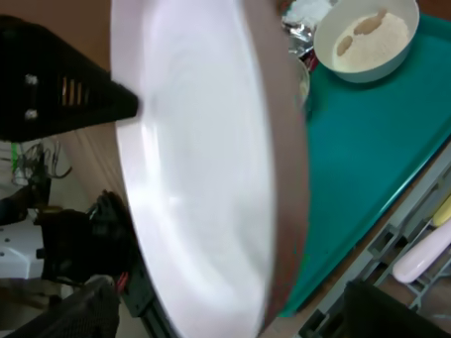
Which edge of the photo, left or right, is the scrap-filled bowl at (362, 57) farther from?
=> Left.
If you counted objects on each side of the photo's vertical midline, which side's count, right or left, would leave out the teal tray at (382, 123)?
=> Left.
